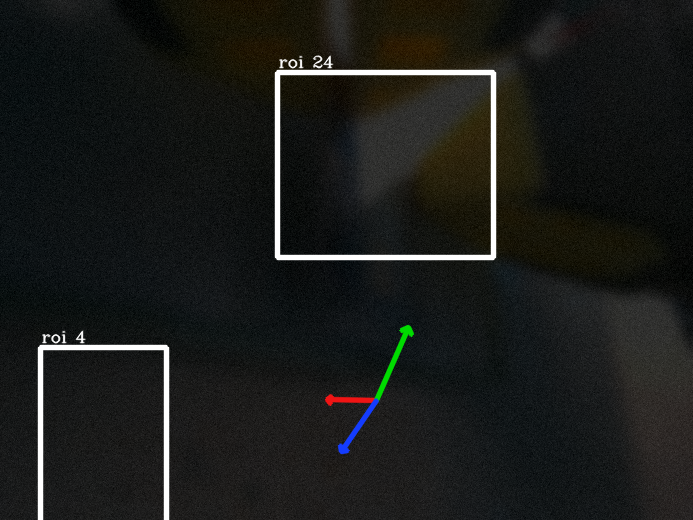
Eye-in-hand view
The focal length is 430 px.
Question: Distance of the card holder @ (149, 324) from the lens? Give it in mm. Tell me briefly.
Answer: Depth: 66 mm.

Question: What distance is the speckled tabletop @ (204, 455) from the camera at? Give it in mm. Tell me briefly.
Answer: Estimated at 67 mm.

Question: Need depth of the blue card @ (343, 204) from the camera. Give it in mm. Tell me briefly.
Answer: I'd say 86 mm.

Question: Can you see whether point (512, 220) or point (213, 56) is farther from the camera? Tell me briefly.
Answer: Point (512, 220) sits farther back.

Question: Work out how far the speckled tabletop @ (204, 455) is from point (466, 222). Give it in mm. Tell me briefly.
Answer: Best guess: 89 mm.

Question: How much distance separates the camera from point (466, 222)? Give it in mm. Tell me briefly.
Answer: 122 mm from the camera.

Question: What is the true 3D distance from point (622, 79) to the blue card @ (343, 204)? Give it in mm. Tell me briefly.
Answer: I'd say 72 mm.

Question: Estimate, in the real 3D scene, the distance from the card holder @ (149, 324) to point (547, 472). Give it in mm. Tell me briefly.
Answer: ~141 mm

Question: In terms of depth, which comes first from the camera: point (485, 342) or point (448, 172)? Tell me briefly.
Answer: Going with point (448, 172).

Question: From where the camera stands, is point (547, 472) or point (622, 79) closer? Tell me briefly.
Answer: Point (622, 79) sits closer.

